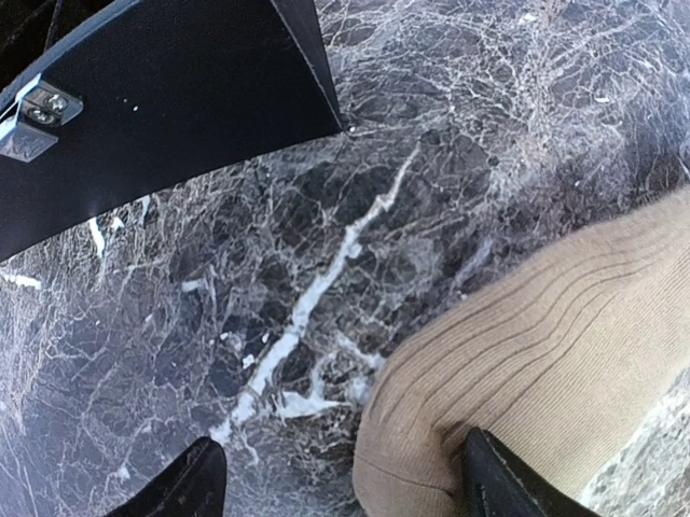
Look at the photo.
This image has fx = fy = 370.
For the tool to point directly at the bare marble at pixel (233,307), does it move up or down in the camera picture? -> up
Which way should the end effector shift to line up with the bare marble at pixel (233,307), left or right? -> left
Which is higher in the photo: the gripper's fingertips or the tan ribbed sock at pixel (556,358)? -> the tan ribbed sock at pixel (556,358)
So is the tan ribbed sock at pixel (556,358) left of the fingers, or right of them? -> right
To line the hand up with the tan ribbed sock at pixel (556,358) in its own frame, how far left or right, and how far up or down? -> right: 2.3 inches; up: 0.9 inches
